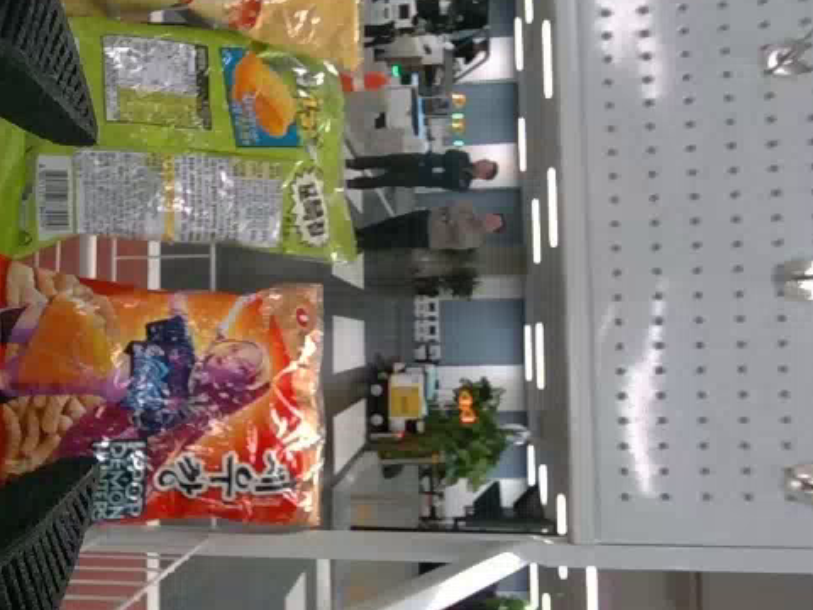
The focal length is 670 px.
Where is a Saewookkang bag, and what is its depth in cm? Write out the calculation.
Pixel: (187, 390)
Edges: (150, 518), (157, 291)
Apparent span = √((157 - 150)² + (518 - 291)²) = 227 px
Actual span ≈ 13.8 cm
Distance from the camera = focal length · actual span / apparent span = 670 · 13.8 / 227 = 40.7 cm
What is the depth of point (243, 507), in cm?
42.1
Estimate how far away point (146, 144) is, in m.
0.42
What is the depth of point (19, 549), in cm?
11.5
